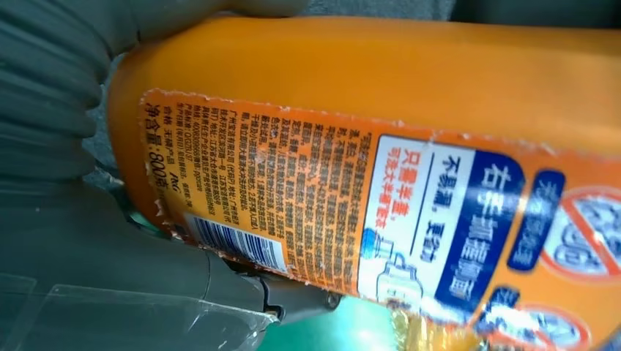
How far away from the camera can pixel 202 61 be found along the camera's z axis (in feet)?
0.277

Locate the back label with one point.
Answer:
(351, 211)

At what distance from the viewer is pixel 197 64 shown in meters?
0.085
